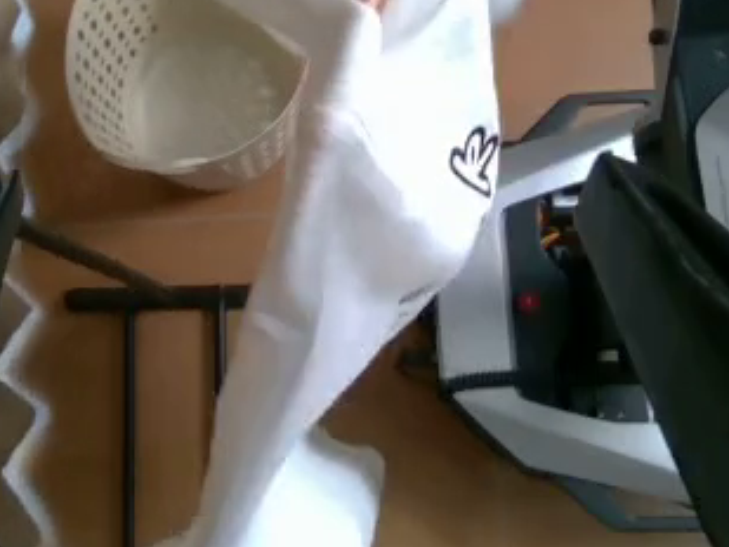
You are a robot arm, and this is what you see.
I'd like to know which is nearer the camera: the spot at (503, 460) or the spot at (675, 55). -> the spot at (675, 55)
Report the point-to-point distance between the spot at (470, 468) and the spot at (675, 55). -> 89 centimetres
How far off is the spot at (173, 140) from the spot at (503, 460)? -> 76 centimetres
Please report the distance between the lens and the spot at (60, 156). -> 137 centimetres
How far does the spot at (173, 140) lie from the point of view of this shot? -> 131 centimetres
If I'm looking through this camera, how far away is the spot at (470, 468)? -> 127 centimetres
